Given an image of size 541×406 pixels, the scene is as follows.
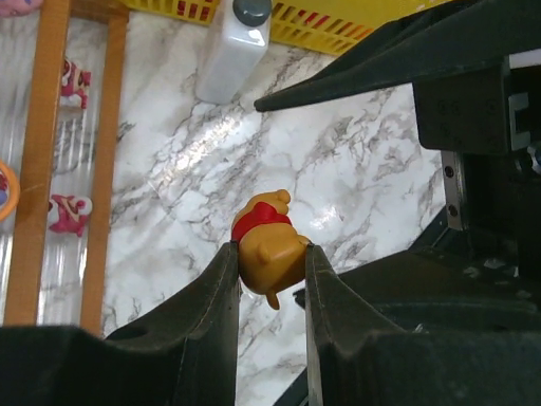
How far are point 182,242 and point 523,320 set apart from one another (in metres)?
0.418

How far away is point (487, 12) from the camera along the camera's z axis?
118mm

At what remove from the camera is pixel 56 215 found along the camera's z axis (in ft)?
1.311

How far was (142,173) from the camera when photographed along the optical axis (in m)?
0.504

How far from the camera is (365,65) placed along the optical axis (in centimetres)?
13.9

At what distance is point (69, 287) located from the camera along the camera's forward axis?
46.3 centimetres

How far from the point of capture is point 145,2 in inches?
19.56

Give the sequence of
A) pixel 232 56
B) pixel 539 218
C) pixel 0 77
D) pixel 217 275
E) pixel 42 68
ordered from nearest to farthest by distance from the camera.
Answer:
1. pixel 217 275
2. pixel 539 218
3. pixel 42 68
4. pixel 232 56
5. pixel 0 77

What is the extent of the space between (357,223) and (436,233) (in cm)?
14.7

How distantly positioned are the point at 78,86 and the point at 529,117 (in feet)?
1.385

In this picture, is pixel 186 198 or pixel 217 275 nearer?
pixel 217 275

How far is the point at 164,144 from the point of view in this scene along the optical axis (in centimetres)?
51.6

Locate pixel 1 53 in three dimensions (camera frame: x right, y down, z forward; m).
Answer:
(-0.296, -0.165, 0.466)

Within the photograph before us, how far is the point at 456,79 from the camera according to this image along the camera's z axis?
0.165 metres

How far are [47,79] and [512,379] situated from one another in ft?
1.239

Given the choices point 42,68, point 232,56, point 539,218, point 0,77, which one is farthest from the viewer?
point 0,77

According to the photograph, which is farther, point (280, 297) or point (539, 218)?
point (280, 297)

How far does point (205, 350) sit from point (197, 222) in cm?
44.4

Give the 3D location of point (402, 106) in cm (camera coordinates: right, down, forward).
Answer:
(21.0, -15.4, 64.9)

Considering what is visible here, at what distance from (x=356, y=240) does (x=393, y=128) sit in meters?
0.189

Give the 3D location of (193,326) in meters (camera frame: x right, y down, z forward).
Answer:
(-0.014, 0.023, 0.078)

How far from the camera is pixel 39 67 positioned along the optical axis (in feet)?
1.094
